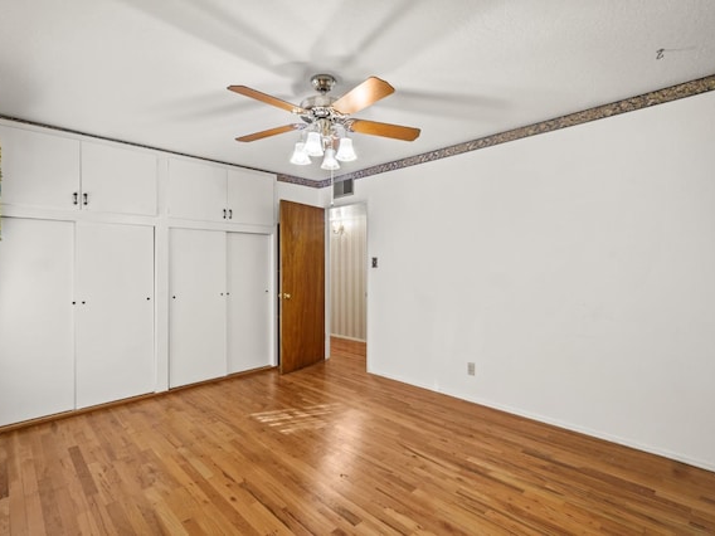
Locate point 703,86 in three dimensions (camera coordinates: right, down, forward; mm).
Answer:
(2265, -1191, 2320)

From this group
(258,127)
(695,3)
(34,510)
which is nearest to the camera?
(695,3)

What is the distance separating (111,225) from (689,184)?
4.71 meters

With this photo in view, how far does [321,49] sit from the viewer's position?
2.01 meters

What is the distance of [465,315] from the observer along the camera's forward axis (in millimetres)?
3598

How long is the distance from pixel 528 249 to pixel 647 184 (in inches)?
37.1

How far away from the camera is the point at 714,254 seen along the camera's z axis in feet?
7.53

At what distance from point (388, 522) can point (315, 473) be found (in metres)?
0.62

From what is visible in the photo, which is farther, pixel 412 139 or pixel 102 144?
pixel 102 144

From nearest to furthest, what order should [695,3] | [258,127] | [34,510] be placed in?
[695,3] < [34,510] < [258,127]

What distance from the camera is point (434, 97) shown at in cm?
258

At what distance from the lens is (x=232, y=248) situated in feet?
14.5

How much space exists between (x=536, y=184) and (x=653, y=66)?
42.7 inches

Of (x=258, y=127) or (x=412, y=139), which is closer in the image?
(x=412, y=139)

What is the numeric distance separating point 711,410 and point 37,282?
203 inches

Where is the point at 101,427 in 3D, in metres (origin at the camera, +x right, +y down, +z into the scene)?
(-2.12, 1.32, 3.03)

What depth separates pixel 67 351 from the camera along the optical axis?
10.7 ft

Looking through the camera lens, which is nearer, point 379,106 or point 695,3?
point 695,3

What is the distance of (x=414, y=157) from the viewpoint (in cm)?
401

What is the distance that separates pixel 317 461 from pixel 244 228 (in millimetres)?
2903

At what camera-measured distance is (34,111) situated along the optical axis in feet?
9.45

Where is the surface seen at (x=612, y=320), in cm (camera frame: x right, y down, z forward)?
(193, 40, 269)

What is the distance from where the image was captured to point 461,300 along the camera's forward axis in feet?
11.9
